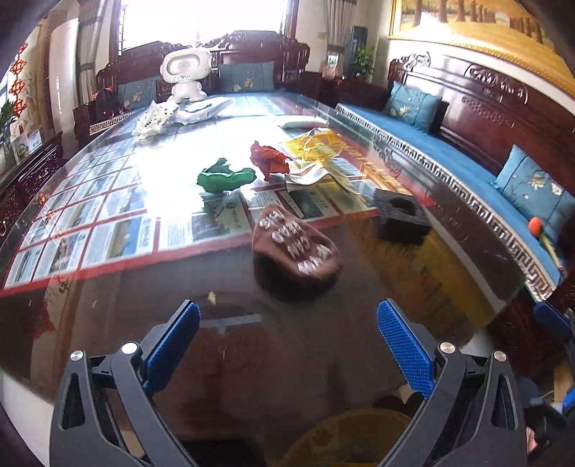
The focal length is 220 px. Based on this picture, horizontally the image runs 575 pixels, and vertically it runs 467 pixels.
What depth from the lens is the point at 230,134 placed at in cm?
44.5

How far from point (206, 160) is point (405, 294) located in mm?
342

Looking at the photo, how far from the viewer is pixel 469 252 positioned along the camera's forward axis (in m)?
0.226

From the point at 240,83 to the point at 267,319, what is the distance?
2119 mm

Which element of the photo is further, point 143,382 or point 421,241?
point 421,241

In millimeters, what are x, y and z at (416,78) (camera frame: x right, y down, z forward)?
(1023, -1292, 1191)

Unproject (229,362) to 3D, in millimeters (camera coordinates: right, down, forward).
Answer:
(-39, 81, 127)

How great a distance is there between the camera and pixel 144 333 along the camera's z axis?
0.129 metres

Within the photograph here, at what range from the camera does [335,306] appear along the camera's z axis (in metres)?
0.166

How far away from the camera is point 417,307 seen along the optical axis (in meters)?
0.166

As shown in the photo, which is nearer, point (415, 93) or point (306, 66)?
point (415, 93)

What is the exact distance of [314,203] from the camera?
26.4 cm

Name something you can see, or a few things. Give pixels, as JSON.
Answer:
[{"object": "glass-topped table", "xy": [107, 323]}]

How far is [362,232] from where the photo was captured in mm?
234

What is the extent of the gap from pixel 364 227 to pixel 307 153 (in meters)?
0.142

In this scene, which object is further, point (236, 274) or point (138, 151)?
point (138, 151)

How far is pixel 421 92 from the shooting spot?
1.109m

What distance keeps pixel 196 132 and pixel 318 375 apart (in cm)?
54.1
